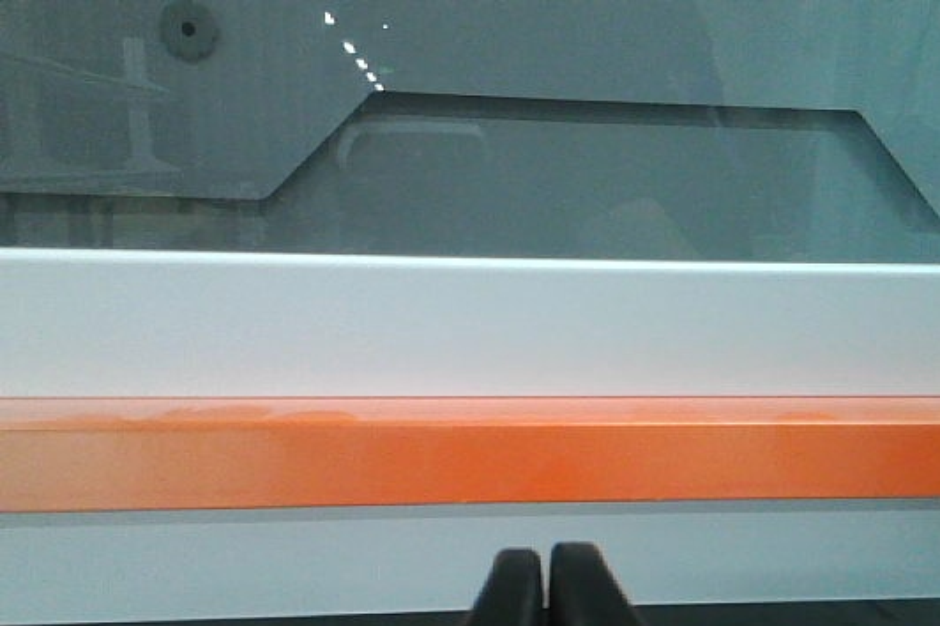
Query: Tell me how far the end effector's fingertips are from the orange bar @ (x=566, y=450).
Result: Close to 3.7 in.
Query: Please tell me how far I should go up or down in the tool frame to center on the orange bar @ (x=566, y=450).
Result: Move 0.8 in down.
